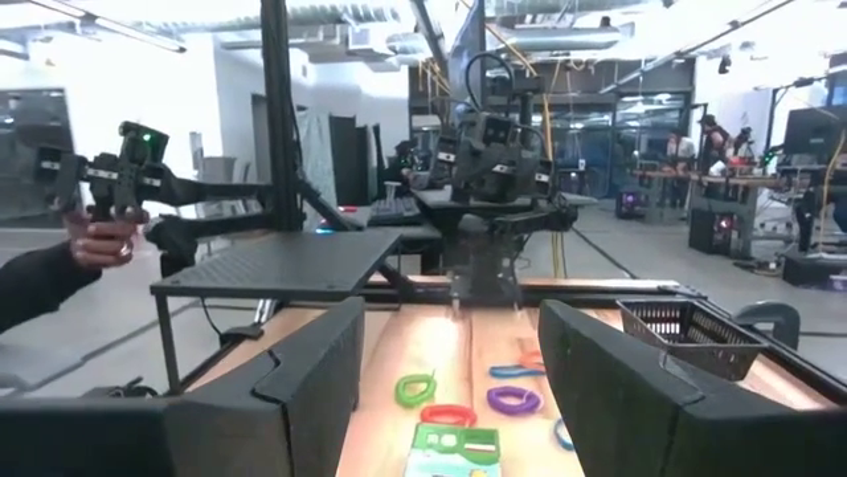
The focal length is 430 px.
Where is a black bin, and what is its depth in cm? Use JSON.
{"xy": [675, 325], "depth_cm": 62.5}
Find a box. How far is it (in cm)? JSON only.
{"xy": [454, 451], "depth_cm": 35.0}
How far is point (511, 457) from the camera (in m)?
0.382
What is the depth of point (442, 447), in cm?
35.4
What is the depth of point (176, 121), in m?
4.786
